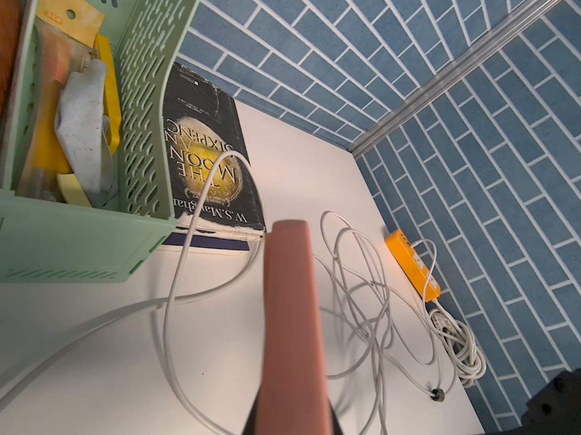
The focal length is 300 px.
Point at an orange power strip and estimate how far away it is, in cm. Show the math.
Position in the image: (409, 260)
Opposite edges: (391, 234), (435, 298)
Size in the image = sqrt((435 - 391)^2 + (298 - 234)^2) = 78 px
True size ≈ 16.2 cm
Depth = focal length * true size / size in the image = 300 * 16.2 / 78 = 62.3 cm
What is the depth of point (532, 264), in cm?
60.0
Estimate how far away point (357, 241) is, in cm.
56.9
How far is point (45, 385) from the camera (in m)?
0.180
